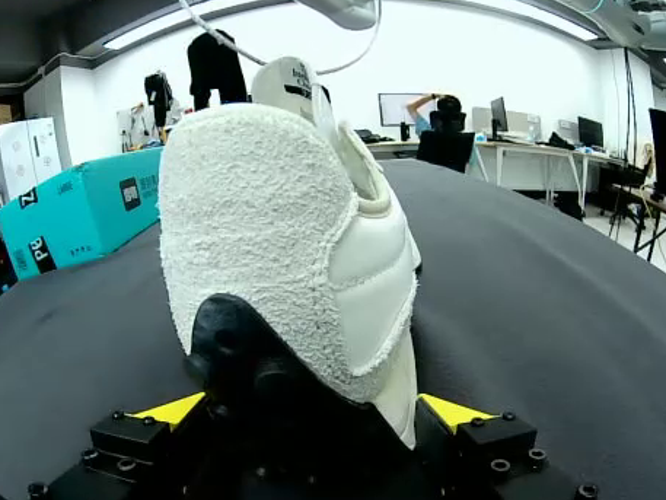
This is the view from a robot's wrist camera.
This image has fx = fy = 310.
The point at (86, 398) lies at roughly 12 cm from the camera.
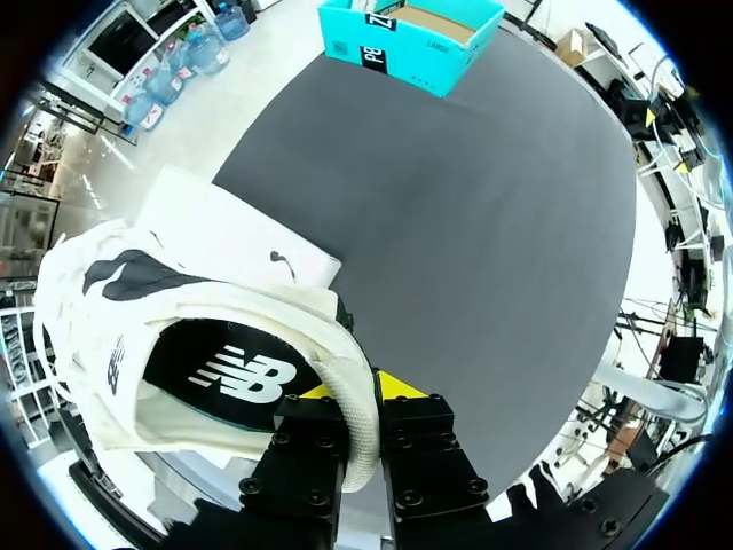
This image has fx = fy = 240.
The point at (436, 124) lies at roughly 37 cm from the camera.
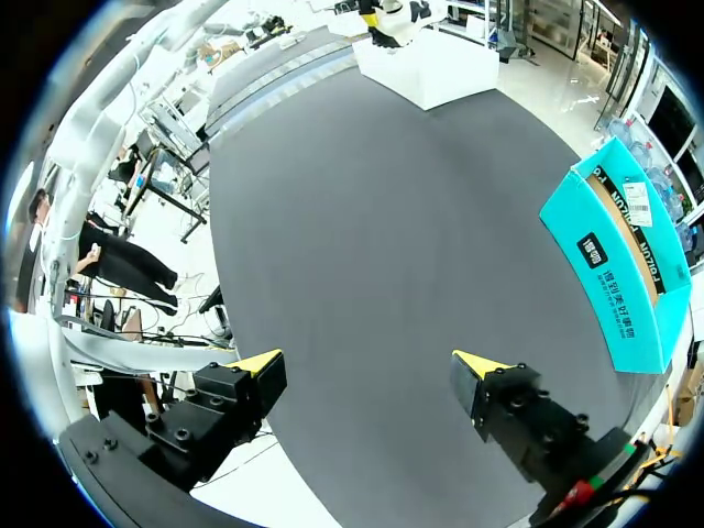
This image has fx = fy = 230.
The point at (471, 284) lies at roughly 36 cm from the camera.
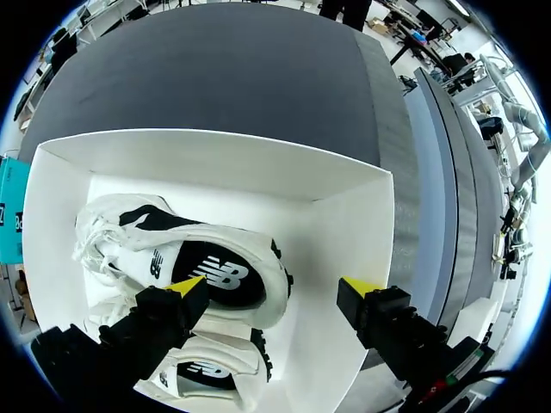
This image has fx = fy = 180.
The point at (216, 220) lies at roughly 22 cm from the camera.
